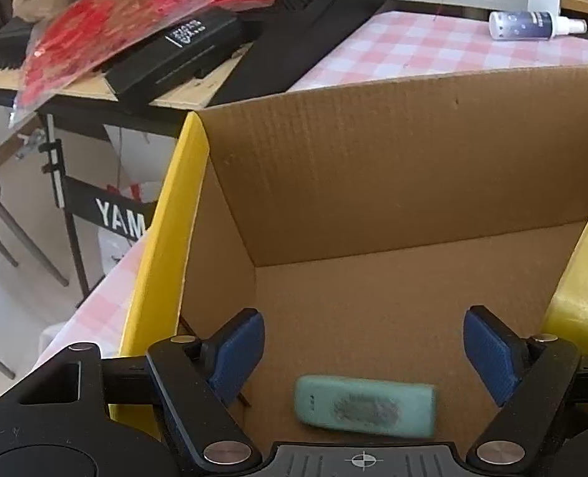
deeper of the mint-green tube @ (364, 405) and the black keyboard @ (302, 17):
The black keyboard
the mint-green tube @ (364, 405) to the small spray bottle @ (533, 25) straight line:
448 millimeters
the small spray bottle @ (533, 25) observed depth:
426 millimeters
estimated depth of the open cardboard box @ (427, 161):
231 millimeters
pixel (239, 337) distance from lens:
126 millimeters
